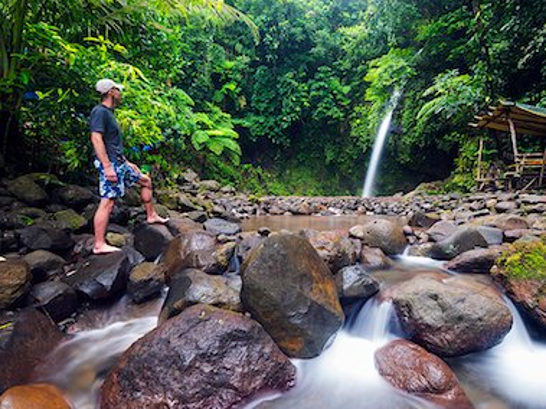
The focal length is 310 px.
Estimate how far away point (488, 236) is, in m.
4.49
